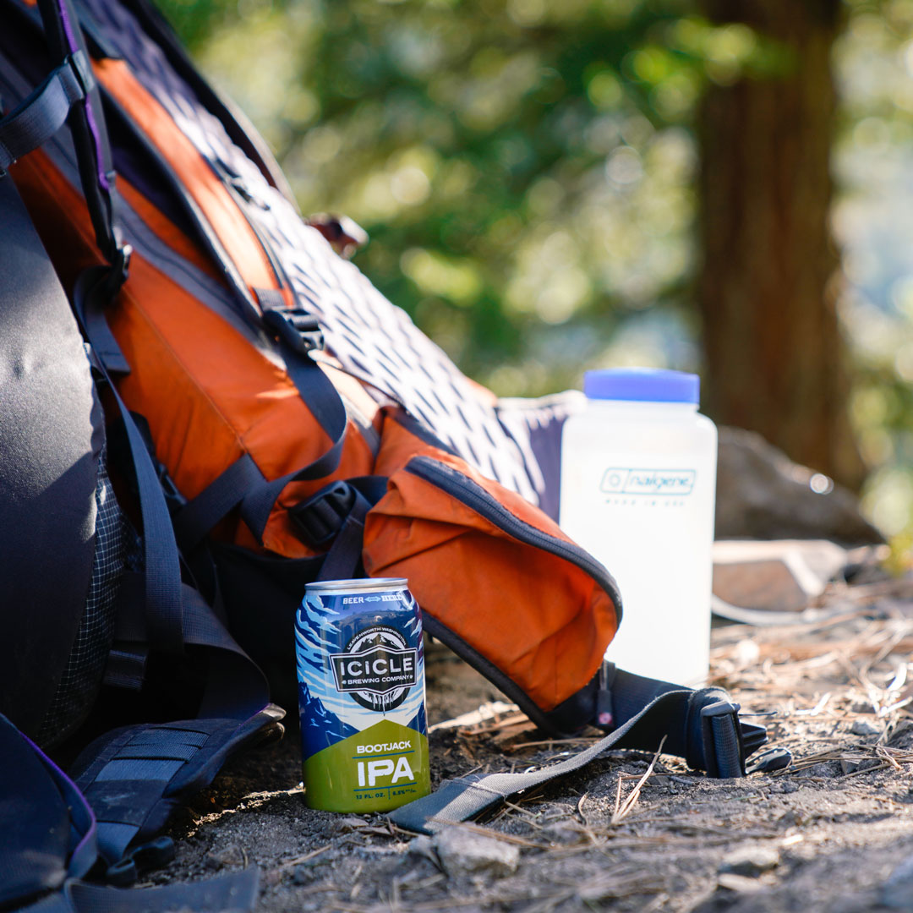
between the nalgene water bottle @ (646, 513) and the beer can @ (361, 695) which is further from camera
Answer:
The nalgene water bottle
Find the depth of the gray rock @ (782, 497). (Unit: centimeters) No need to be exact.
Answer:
138 cm
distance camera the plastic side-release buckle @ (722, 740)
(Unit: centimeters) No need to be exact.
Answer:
72 cm
